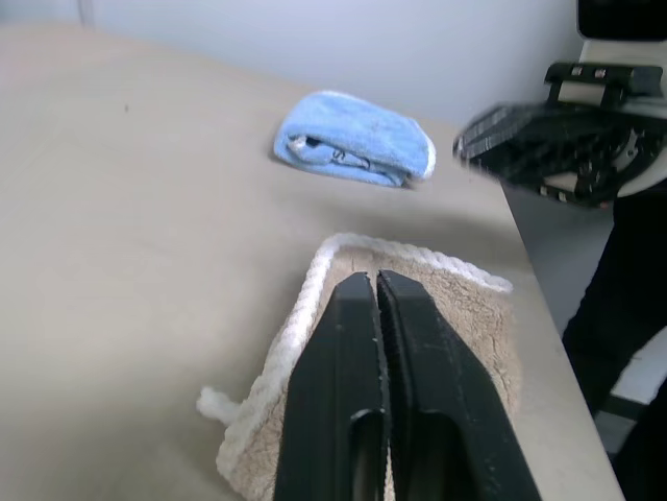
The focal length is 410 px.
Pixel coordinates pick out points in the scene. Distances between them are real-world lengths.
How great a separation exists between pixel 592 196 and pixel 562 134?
0.041 m

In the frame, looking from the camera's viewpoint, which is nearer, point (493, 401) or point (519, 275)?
point (493, 401)

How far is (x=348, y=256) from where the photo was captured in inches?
8.94

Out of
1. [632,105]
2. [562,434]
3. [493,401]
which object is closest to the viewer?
[493,401]

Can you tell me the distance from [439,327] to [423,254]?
0.156 m

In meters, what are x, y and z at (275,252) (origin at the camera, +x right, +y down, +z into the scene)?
(-0.042, 0.000, 0.294)

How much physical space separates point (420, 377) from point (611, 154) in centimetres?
17.1

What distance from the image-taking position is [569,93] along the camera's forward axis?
183mm

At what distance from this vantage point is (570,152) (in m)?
0.175

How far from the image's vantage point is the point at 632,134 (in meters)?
0.175

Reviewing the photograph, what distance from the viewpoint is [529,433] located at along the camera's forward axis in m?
0.215

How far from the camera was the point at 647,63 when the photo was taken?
175 millimetres

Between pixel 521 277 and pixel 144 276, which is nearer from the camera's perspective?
pixel 144 276

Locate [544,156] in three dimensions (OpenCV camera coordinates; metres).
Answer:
(0.089, -0.041, 0.172)

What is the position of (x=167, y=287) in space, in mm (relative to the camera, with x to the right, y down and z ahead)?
(-101, 21, 249)

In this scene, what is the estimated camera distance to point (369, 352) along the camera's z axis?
0.214 feet

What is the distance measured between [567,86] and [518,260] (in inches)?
7.83

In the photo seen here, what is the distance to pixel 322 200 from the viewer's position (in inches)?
14.59

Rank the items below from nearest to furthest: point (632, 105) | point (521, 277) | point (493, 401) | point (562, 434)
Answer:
point (493, 401), point (632, 105), point (562, 434), point (521, 277)

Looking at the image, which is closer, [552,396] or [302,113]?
[552,396]

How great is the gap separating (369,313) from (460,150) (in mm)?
106

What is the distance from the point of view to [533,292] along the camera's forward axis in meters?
0.324

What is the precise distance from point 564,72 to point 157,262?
9.76 inches
